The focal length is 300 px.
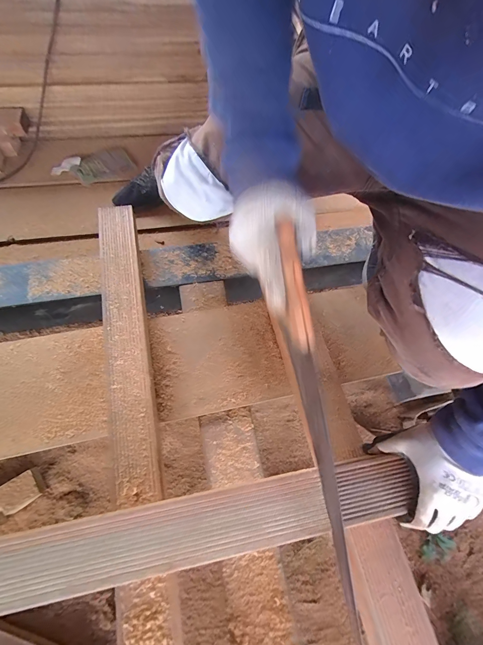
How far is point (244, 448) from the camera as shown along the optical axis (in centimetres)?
49.2

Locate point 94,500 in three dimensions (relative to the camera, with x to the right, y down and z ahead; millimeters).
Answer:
(-586, 711, 1202)

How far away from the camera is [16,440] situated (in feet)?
1.515

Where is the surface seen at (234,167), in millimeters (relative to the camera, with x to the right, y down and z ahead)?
(-8, -175, 341)

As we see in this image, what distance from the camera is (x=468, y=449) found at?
361 millimetres

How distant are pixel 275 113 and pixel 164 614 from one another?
1.924ft

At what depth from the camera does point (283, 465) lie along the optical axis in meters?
1.304

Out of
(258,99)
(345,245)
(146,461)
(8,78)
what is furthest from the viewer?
(8,78)

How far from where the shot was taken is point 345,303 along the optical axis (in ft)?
2.003

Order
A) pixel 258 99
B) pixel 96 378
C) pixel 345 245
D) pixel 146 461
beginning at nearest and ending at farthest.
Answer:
1. pixel 258 99
2. pixel 146 461
3. pixel 96 378
4. pixel 345 245

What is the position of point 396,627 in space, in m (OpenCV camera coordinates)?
(0.184, 0.362, 0.359)

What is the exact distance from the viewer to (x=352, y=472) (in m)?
0.388

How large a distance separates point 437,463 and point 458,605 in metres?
1.324

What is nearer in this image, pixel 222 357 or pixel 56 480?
pixel 222 357

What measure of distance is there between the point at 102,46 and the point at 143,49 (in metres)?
0.103

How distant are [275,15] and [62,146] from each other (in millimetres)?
859

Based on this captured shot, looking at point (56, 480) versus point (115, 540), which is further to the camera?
point (56, 480)

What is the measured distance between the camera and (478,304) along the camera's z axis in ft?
0.894

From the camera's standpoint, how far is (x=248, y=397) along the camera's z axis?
0.516 meters

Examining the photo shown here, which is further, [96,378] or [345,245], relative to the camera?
[345,245]

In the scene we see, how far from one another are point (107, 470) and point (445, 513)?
126.8 centimetres

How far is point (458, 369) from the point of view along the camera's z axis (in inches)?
11.04

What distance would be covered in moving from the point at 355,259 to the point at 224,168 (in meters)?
0.431
